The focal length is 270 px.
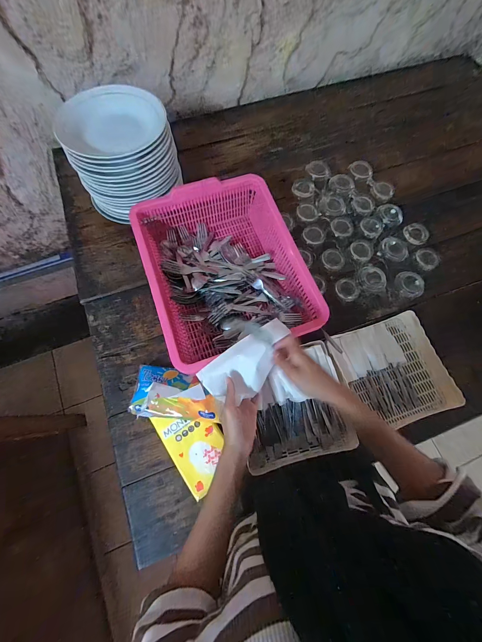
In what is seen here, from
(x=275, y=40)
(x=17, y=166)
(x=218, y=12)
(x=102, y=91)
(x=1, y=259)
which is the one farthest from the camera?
(x=1, y=259)

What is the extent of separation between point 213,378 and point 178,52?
0.866m

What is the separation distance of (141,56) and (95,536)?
5.038 ft

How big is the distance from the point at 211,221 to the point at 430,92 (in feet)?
2.634

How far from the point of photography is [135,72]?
727 millimetres

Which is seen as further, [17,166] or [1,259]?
[1,259]

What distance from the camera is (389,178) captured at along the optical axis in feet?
2.729

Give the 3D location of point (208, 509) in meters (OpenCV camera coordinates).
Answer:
(-0.044, 0.255, 0.361)

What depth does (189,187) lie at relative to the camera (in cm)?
60.2

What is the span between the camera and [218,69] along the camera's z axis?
0.784m

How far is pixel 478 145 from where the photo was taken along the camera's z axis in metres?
0.802

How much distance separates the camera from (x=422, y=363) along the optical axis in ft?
1.916

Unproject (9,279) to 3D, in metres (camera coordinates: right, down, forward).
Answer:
(-1.060, -0.190, 1.223)

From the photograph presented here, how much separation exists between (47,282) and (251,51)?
123.5 centimetres

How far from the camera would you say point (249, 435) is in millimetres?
417

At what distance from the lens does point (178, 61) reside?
73.6 cm

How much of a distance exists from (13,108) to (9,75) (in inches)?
3.30

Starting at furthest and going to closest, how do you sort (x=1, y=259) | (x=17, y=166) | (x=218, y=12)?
(x=1, y=259) > (x=17, y=166) > (x=218, y=12)

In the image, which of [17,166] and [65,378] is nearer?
[17,166]

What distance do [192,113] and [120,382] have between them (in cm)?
86.9

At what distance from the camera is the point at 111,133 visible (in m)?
0.587

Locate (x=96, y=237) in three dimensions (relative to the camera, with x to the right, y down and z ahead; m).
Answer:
(-0.375, -0.218, 0.693)
